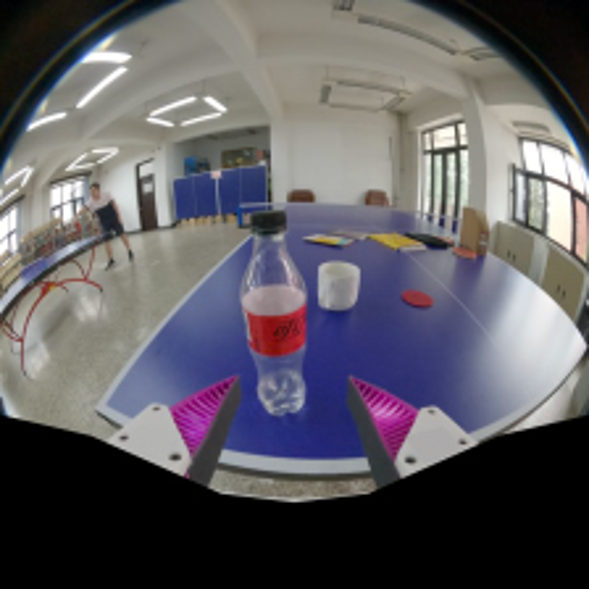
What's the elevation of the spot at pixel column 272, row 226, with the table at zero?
It's 23.0 centimetres up.

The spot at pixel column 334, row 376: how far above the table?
It's 0.0 centimetres up.

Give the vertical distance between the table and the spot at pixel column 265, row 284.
It's 18.2 centimetres up.

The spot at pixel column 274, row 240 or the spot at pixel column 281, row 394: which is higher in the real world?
It's the spot at pixel column 274, row 240.

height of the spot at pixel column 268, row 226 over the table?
Its height is 23.0 centimetres.

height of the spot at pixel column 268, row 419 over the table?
It's 0.0 centimetres up.

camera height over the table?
The camera is at 26.2 centimetres.

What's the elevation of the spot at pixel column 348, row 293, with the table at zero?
Its height is 4.6 centimetres.

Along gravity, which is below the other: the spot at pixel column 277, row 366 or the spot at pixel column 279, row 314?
The spot at pixel column 277, row 366 is lower.

